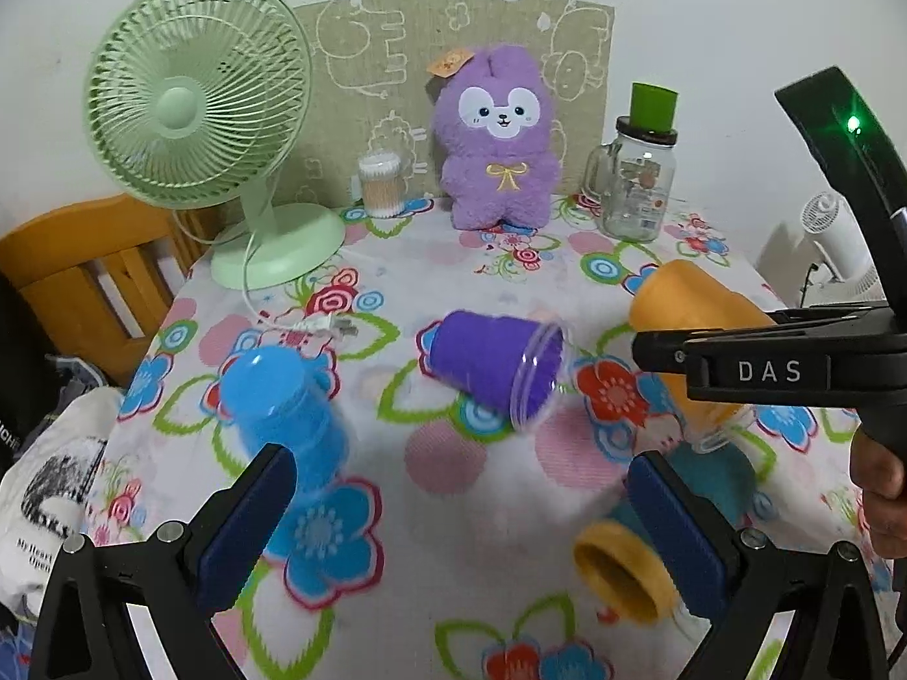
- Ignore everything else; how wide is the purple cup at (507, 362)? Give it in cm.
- 5.8 cm.
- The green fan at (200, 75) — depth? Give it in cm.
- 20.6 cm.
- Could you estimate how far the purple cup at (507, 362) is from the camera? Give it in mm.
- 229 mm.
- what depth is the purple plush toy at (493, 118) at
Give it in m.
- 0.389 m.
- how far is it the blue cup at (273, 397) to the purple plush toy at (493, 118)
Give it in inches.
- 14.1 in.
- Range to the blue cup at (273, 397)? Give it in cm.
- 19.0 cm.
